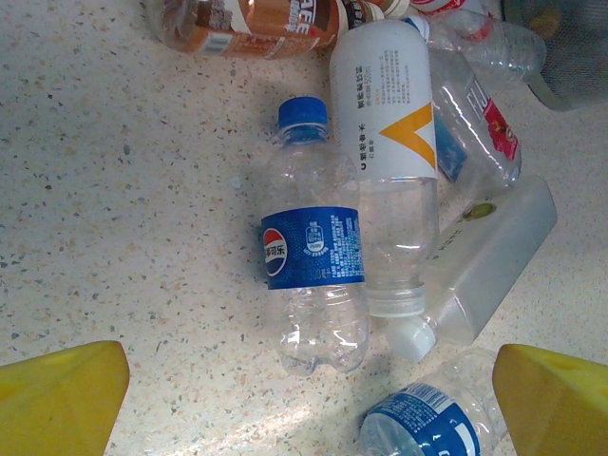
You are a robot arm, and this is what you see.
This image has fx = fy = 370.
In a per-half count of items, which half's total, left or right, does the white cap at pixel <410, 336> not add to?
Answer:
left
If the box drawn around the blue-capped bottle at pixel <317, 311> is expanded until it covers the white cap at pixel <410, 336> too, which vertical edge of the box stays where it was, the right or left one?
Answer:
left
